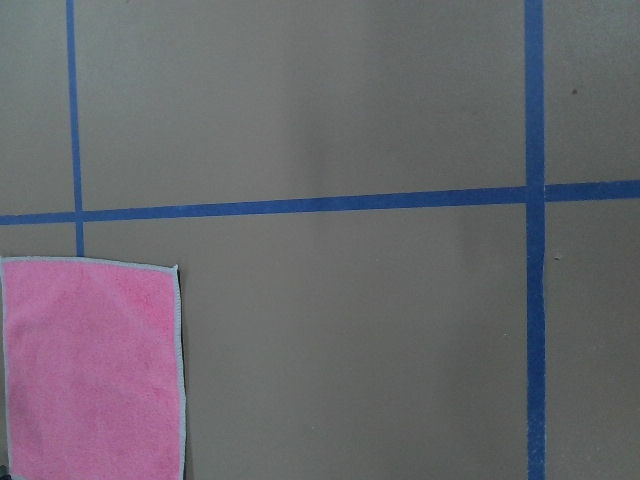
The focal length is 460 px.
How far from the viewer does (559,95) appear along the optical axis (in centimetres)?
26.7

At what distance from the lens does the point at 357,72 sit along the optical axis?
31.8 cm

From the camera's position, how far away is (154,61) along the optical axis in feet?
1.292

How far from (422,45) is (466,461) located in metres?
0.270

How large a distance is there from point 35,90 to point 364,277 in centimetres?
38.7

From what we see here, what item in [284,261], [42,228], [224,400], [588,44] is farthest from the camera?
[42,228]

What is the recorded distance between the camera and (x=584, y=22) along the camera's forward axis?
0.260 m

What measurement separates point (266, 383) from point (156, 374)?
0.356 ft

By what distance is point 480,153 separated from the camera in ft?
0.939

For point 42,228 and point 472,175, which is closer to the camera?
point 472,175

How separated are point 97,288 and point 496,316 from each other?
34.5 centimetres

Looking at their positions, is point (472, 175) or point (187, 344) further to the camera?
point (187, 344)

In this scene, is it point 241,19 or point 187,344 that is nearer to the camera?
point 241,19

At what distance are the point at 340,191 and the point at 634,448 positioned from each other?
0.233m

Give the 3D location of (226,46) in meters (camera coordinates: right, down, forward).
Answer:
(-0.074, -0.151, 0.362)

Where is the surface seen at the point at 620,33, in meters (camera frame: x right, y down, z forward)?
(0.166, -0.113, 0.253)

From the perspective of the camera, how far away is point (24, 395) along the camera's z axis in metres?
0.480

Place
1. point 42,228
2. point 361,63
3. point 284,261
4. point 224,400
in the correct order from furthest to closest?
point 42,228 → point 224,400 → point 284,261 → point 361,63

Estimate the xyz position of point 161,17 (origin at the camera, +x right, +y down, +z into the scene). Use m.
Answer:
(-0.134, -0.187, 0.389)

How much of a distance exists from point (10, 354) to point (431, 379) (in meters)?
0.443

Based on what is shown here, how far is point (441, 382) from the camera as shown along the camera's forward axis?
0.302 m

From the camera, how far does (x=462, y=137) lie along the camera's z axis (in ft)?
0.952

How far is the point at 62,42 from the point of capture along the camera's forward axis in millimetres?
441
